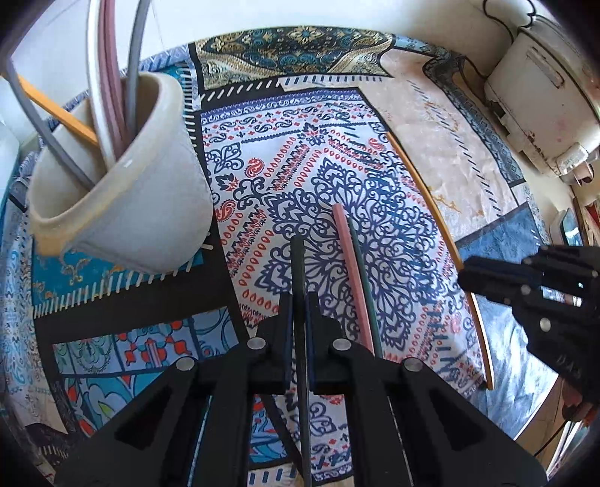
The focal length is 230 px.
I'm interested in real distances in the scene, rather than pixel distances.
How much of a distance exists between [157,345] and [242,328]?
61 millimetres

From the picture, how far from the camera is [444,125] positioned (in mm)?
219

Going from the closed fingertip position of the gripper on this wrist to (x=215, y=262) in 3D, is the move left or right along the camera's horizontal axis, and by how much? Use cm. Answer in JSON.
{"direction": "left", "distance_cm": 5.5}

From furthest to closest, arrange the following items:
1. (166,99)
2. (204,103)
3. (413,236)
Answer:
(204,103) > (413,236) > (166,99)

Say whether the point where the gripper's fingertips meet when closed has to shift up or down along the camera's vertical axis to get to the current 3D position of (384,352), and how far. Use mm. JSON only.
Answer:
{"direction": "down", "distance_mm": 40}

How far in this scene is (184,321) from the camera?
0.415 feet

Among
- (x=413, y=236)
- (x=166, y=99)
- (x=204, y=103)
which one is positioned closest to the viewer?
(x=166, y=99)

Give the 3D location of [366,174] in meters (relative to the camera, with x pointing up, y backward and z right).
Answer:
(0.054, -0.174, 0.053)

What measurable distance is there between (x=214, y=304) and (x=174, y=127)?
4.08 inches

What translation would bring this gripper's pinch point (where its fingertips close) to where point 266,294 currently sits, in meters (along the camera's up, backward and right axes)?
(0.002, -0.007, -0.020)

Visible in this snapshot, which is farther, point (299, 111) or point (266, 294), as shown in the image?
point (299, 111)

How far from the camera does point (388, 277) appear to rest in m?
0.150

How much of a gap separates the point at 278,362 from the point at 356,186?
136mm

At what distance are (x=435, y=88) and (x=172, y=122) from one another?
0.366m

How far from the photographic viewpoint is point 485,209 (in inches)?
7.20

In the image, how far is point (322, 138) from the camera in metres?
0.181

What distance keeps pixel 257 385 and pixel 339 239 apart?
0.109 m

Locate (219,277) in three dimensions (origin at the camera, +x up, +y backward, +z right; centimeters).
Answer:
(-2.3, -13.8, -5.1)

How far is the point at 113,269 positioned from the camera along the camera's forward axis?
5.06 inches

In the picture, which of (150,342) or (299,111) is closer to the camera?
(150,342)

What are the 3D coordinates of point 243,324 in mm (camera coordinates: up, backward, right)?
(-50, -131, -35)

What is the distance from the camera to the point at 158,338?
0.393 ft

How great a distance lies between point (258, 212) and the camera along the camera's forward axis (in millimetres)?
153

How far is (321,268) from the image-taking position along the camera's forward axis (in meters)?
0.147

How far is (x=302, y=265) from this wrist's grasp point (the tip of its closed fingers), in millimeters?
21

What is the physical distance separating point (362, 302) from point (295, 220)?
0.070 m

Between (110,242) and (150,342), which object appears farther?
(150,342)
